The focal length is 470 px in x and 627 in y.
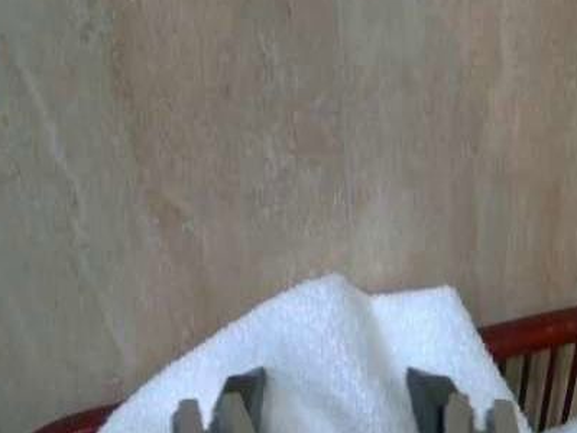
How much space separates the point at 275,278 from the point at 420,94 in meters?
0.106

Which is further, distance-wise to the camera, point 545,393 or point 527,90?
point 545,393

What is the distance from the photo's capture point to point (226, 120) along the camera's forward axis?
226 millimetres

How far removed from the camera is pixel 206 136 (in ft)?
0.749

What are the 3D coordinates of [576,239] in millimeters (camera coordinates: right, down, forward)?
(176, 10, 274)

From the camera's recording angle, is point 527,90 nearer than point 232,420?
No

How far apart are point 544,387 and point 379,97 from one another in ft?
0.623

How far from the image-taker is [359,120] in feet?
0.763

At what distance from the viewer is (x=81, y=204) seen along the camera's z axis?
0.235 meters

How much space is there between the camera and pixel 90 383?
0.911 feet

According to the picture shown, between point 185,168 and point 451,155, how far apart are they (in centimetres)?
13.7

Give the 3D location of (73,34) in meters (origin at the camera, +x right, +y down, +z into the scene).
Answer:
(-0.091, -0.058, 0.205)

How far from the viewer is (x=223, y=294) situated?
0.866 feet

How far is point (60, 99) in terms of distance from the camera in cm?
21.5

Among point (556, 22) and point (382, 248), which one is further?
point (382, 248)

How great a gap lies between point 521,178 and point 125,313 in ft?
0.743

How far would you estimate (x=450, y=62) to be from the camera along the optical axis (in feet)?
0.740
